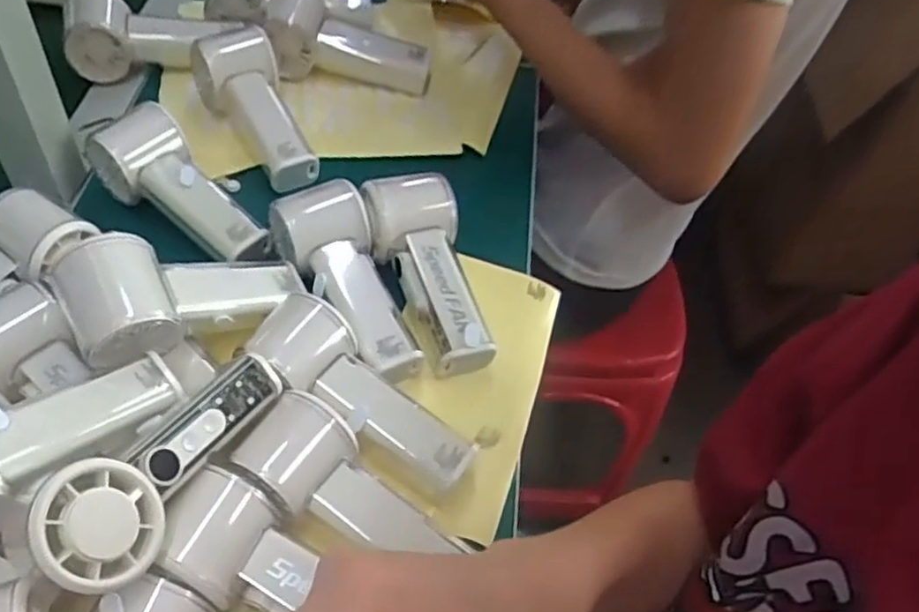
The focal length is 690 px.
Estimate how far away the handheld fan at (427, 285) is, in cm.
47.6
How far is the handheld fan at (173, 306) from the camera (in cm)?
41.7
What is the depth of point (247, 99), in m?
0.54
